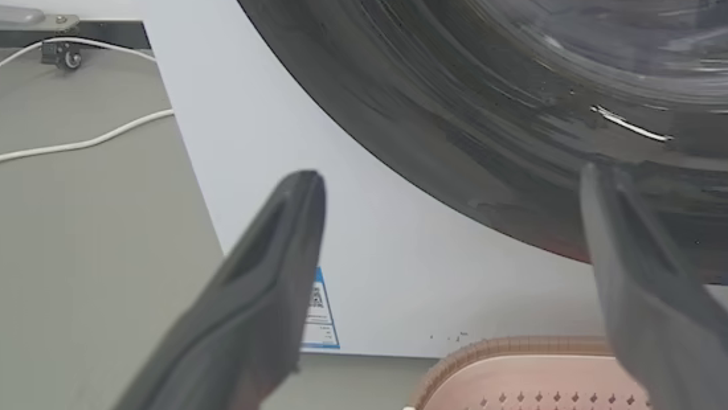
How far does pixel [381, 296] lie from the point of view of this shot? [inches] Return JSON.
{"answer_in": 20.8}
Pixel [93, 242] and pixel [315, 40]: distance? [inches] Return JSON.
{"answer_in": 22.0}
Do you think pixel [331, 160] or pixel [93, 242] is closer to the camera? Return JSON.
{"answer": "pixel [331, 160]"}
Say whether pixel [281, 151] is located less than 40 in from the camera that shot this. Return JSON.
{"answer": true}
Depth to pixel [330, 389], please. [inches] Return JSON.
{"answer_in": 23.9}
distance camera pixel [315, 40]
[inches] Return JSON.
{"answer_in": 13.3}
